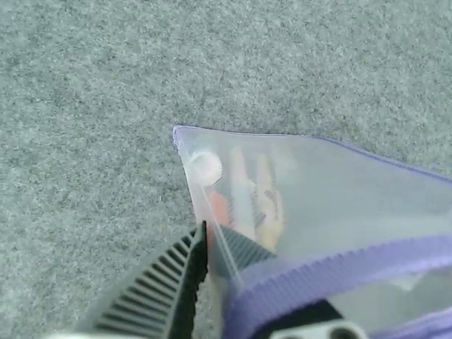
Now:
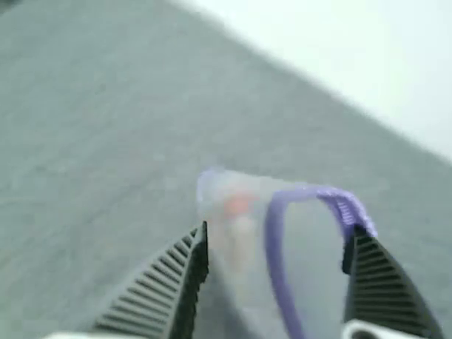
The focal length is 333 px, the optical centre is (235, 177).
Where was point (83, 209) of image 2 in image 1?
[151, 112]
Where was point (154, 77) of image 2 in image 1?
out of view
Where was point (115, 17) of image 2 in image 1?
out of view
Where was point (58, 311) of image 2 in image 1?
[121, 217]
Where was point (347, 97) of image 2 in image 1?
out of view
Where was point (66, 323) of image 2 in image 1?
[129, 230]
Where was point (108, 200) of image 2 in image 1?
[178, 105]
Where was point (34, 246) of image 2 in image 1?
[100, 146]
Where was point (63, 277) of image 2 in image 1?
[127, 183]
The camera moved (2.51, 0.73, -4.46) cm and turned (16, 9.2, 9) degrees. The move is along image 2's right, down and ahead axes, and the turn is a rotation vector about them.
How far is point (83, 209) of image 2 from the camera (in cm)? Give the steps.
Match in image 1: (151, 112)
Lens distortion: small
Corrected for the turn = (151, 112) rotated by (-16, -9.2, -9) degrees = (90, 224)
Parallax in y = 224 - 209 = 15 px
Pixels from centre = 224 - 177 = 47 px
Depth = (focal length × move down - pixels from centre × move ahead) / parallax = (333 × 0.73 - 47 × (-4.46)) / 15 = (243.09 - (-209.62)) / 15 = 452.71 / 15 = 30.2 cm
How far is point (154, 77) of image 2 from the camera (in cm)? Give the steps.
Match in image 1: out of view, so can't triangulate
Depth by eye ≈ 38.4 cm
